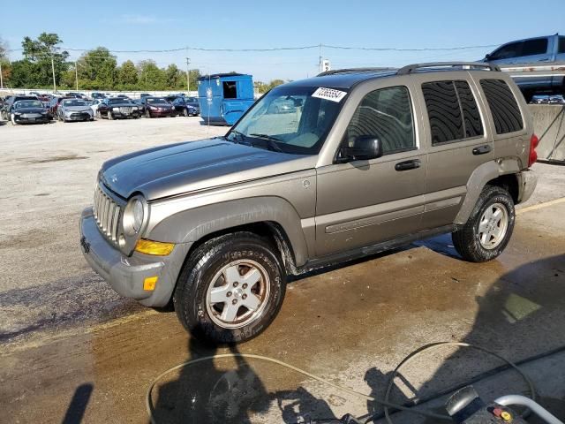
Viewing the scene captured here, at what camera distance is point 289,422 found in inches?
106

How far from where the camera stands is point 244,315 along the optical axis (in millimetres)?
3551

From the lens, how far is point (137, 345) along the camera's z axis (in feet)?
11.6

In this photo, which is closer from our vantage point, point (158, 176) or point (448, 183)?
point (158, 176)

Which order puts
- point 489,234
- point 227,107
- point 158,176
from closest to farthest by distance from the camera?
point 158,176, point 489,234, point 227,107

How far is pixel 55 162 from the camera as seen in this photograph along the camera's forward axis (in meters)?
12.6

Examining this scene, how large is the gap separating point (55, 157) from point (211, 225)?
12.0 metres

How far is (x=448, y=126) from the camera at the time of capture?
442 centimetres

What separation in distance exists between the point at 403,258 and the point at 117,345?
3.13m

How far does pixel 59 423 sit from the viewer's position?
8.85ft

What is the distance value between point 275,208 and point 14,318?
2.36m

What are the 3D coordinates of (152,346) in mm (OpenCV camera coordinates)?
(-937, 969, 3508)

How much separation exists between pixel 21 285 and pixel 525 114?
5312 mm

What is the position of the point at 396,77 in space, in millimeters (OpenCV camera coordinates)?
(987, -1162, 4207)

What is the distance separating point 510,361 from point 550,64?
9.01 metres

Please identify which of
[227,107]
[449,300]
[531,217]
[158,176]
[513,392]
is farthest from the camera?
[227,107]

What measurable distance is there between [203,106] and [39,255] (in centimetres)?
2049

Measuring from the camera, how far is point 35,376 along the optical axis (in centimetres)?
315

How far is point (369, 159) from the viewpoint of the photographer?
12.5ft

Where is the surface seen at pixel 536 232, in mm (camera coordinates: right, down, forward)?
(3257, 266, 6254)

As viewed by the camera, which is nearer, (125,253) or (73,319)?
(125,253)

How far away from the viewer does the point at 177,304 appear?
3.32 metres

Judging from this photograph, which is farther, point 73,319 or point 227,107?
point 227,107
